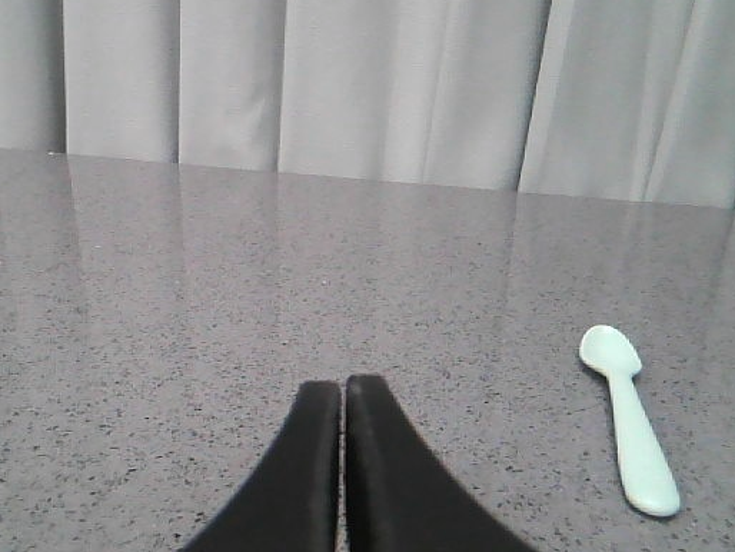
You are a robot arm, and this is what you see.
Let me know the depth of the spoon. Use mm. Return JSON.
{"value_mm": 348}
depth of the point at x=521, y=491
Use mm. Return JSON.
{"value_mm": 312}
Determine the distance from the point at x=634, y=486 to the point at x=19, y=396. Use mm. Return JSON.
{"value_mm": 288}
